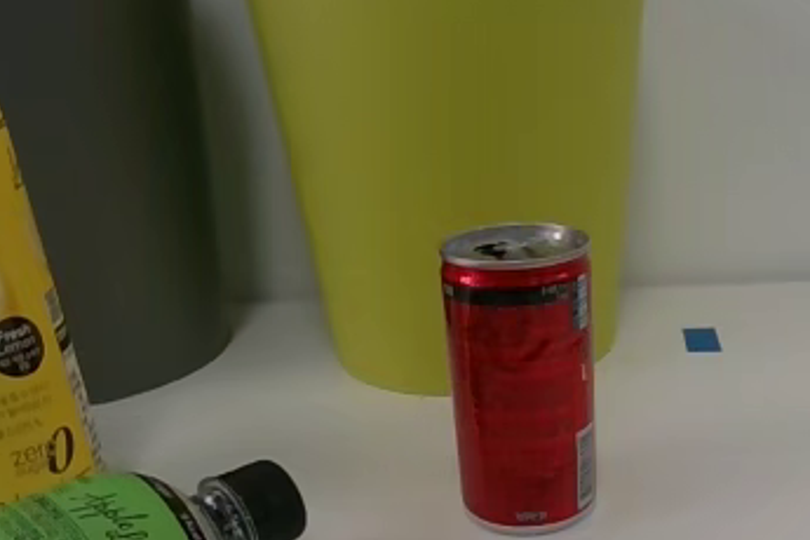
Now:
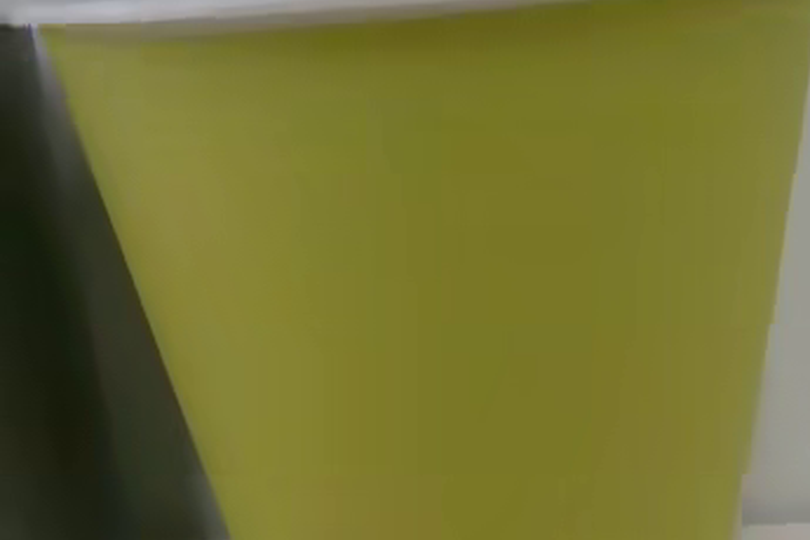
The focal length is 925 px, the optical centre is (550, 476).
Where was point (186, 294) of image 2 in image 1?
[303, 31]
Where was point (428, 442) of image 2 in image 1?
[434, 115]
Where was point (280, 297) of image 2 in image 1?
[358, 24]
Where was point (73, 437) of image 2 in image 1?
[199, 175]
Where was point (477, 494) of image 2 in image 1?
[460, 151]
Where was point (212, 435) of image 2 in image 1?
[307, 130]
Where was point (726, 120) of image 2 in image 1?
out of view
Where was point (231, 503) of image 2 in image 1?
[313, 182]
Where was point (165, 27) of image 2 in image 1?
out of view
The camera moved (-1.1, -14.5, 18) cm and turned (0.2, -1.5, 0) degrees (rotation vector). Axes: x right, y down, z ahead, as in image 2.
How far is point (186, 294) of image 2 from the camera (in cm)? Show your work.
Match in image 1: (303, 31)
Lens distortion: small
Without the rotation = (303, 31) rotated by (-0.2, 1.5, 0) degrees = (329, 38)
Shift in y = 38 - 294 = -256 px
Pixels from centre = 38 - 476 = -438 px
Depth = (focal length × move down - pixels from centre × move ahead) / shift = (925 × (-14.5) - (-438) × 18) / (-256) = (-13412.5 - (-7884)) / (-256) = -5528.5 / (-256) = 21.6 cm
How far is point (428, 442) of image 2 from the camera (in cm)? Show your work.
Match in image 1: (434, 115)
Lens distortion: small
Without the rotation = (434, 115) rotated by (-0.2, 1.5, 0) degrees = (459, 120)
Shift in y = 120 - 442 = -322 px
Pixels from centre = 120 - 476 = -356 px
Depth = (focal length × move down - pixels from centre × move ahead) / shift = (925 × (-14.5) - (-356) × 18) / (-322) = (-13412.5 - (-6408)) / (-322) = -7004.5 / (-322) = 21.8 cm
